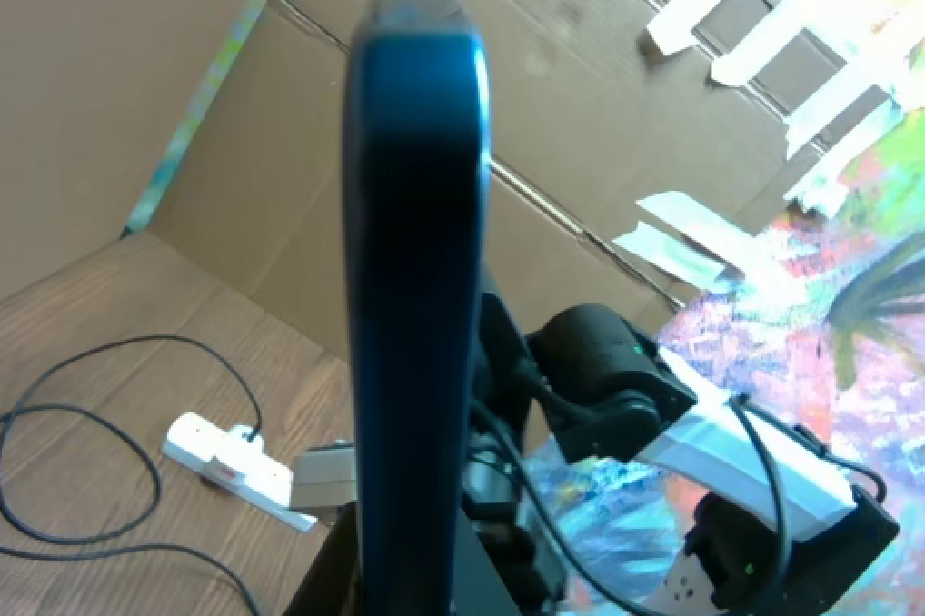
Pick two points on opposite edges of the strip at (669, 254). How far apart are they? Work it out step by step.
Physical size ~ 16.7 cm
Edge pixels: (629, 233), (715, 279)
Size in pixels = sqrt((715 - 629)**2 + (279 - 233)**2) = 98 px
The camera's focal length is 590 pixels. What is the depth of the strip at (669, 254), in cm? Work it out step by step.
Distance = focal length * physical size / size in pixels = 590 * 16.7 / 98 = 100.5 cm
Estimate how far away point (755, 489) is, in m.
0.382
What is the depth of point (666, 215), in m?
0.939
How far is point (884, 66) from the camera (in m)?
0.827
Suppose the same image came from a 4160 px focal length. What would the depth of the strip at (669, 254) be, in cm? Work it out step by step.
Distance = focal length * physical size / size in pixels = 4160 * 16.7 / 98 = 708.9 cm
